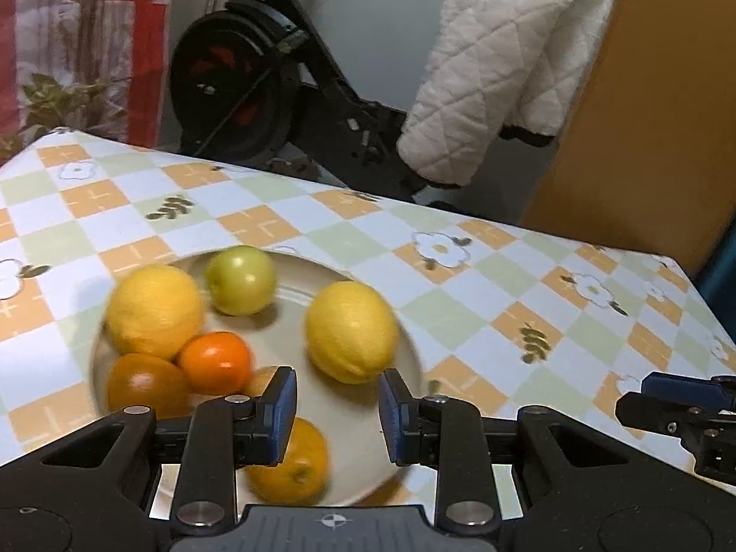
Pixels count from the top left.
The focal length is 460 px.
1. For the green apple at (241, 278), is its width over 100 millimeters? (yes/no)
No.
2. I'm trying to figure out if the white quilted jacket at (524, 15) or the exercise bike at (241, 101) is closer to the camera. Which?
white quilted jacket
